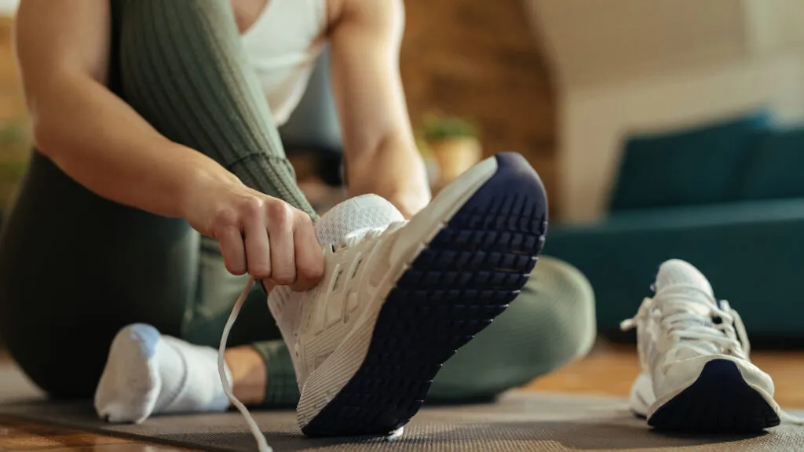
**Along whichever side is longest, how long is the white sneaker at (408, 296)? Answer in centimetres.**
24.7

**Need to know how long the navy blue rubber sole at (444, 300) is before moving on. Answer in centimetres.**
23.8

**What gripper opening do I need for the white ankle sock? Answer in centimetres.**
8.1

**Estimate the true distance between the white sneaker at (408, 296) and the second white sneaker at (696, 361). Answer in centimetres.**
26.2

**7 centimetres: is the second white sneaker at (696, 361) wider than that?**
yes

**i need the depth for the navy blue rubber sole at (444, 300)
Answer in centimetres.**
95.4

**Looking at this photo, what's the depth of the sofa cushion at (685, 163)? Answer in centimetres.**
368.3

